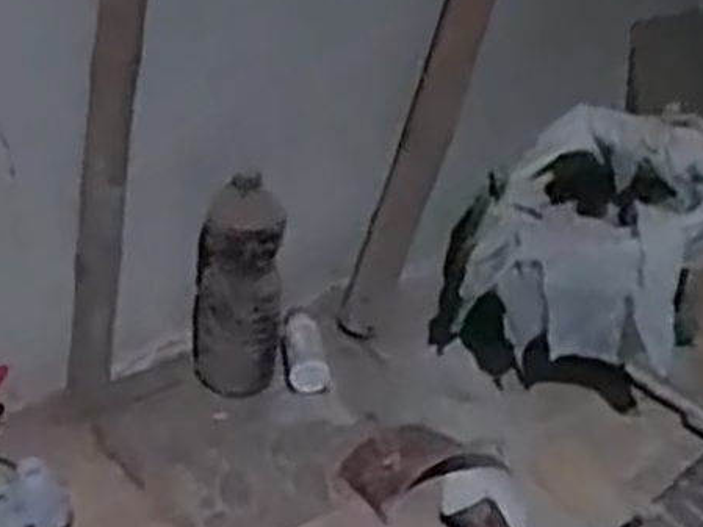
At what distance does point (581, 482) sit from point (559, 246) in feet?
1.161

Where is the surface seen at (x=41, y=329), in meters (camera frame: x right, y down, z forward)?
(-0.383, 0.081, 1.452)

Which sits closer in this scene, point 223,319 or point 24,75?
point 24,75

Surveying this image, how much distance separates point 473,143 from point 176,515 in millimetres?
842

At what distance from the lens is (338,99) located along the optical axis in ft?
5.204

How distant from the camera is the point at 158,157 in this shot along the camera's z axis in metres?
1.462

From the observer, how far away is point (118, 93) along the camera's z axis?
1.322 meters

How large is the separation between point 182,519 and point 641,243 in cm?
63.0

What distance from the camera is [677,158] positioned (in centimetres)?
148.5

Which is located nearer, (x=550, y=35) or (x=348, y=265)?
(x=348, y=265)

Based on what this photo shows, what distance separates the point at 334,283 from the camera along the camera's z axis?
170.0cm

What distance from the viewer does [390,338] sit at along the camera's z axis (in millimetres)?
1666

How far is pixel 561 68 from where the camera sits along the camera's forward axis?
1.938m

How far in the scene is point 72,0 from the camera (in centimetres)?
122.2

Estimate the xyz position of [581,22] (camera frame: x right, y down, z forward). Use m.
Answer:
(0.353, -0.373, 1.904)

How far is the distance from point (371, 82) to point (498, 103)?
1.272 ft

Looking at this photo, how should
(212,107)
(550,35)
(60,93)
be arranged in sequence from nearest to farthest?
(60,93), (212,107), (550,35)

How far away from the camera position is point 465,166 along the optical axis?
1.935 metres

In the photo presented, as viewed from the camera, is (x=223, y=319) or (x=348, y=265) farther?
(x=348, y=265)

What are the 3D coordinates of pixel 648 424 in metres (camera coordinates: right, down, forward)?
(0.386, 0.211, 1.601)

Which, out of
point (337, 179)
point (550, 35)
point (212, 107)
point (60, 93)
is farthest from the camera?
point (550, 35)

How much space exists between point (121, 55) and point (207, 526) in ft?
1.808

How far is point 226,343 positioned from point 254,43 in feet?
1.260
